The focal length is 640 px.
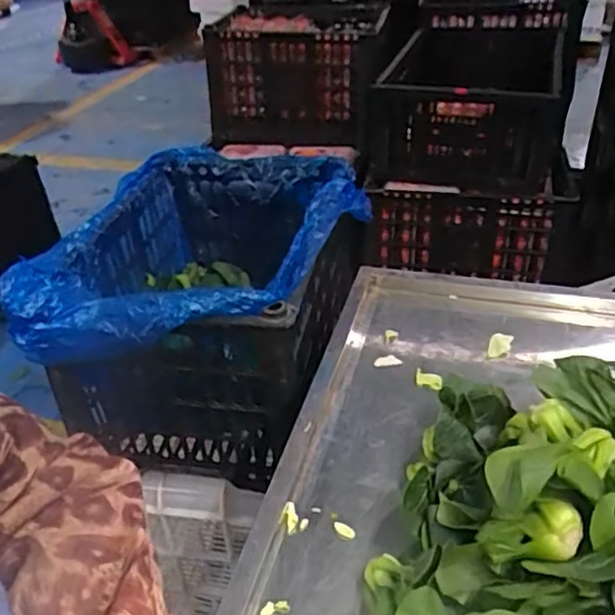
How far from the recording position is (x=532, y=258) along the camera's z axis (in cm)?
145.9

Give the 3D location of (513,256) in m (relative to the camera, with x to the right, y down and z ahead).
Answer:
(0.474, -0.118, 1.476)

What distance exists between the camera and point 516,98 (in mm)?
1348

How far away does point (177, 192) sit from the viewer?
1093 millimetres

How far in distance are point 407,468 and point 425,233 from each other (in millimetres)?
1023

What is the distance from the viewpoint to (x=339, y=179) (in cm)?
96.1

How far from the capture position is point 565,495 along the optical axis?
429mm

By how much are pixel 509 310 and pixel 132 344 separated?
1.467 ft

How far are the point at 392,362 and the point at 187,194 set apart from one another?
21.95 inches

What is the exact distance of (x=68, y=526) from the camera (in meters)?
0.306

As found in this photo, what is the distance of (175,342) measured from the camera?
74.6 cm

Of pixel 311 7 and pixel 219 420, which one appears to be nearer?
pixel 219 420

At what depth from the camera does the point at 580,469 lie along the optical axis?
42.7cm

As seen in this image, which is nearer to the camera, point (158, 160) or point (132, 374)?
point (132, 374)

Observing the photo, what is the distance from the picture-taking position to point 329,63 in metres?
1.520

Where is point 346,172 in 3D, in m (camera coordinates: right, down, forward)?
(0.060, -0.207, 0.978)

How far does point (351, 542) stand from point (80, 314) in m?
0.375

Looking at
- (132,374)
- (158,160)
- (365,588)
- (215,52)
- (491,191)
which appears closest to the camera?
(365,588)

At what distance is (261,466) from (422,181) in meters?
0.839

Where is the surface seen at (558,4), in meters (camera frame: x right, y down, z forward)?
(0.686, -0.828, 1.743)

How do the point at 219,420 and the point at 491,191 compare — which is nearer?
the point at 219,420

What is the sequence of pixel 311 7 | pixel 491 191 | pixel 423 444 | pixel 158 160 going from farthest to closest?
pixel 311 7, pixel 491 191, pixel 158 160, pixel 423 444

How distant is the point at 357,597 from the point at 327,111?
1.406 m
